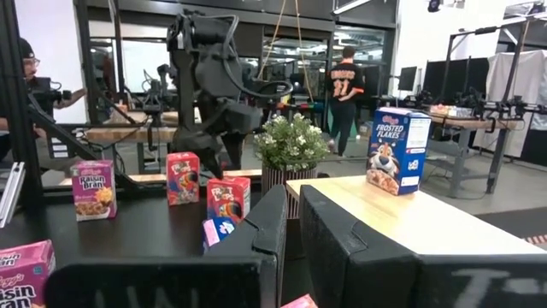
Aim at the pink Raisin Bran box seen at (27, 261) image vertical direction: down
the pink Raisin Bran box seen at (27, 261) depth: 10.6 in
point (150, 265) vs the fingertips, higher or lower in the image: lower
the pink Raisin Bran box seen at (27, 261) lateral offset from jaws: 9.8 in left
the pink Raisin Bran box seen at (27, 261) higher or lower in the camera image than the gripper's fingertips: lower
